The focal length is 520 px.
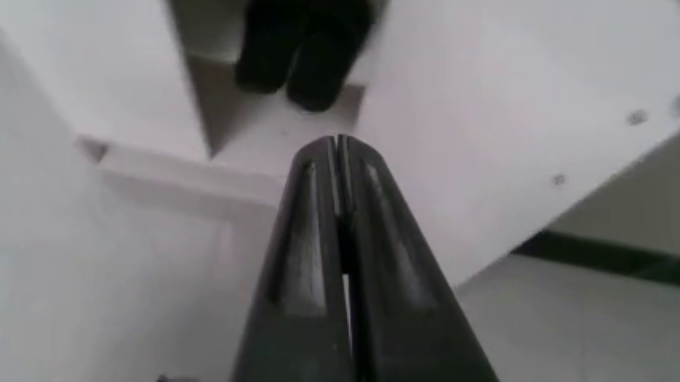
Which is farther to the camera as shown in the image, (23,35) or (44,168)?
(44,168)

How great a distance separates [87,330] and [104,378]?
4.06 inches

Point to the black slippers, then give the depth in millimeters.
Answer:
(303,32), 783 millimeters

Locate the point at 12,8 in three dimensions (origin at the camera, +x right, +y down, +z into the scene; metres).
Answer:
(-0.387, -0.216, 0.584)

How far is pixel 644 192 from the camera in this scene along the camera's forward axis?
83.0 centimetres

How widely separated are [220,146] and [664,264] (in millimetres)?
907

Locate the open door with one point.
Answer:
(543, 87)

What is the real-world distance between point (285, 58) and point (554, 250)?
695 mm

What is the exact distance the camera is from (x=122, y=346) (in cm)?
103.9

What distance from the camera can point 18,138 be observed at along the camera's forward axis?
3.737ft

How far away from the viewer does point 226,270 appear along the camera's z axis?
1.091 m

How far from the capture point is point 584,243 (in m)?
1.077

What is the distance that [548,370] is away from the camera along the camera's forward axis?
1109 mm

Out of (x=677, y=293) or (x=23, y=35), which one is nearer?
(x=23, y=35)

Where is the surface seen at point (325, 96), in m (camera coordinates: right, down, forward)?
(-0.024, -0.143, 0.788)

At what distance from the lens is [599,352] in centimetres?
112.4

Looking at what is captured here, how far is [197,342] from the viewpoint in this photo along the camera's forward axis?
105.5 cm

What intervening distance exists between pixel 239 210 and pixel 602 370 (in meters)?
0.819
